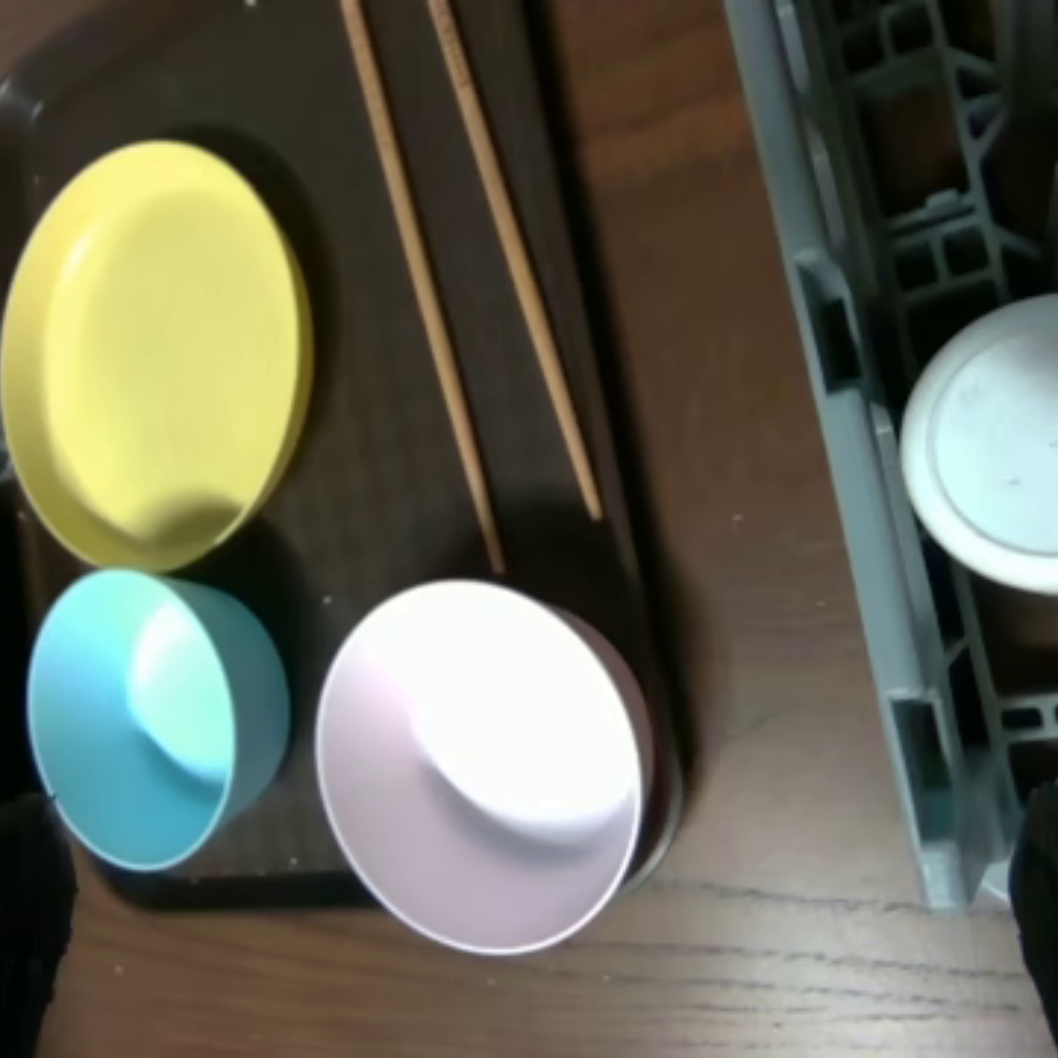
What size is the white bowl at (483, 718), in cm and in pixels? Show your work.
Physical size ≈ 11.8 cm
Edge pixels: (484, 586), (484, 953)
Size in the image = 953 − 586 = 367 px
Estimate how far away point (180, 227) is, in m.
0.41
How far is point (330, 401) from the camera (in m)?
0.38
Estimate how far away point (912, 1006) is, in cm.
28.6
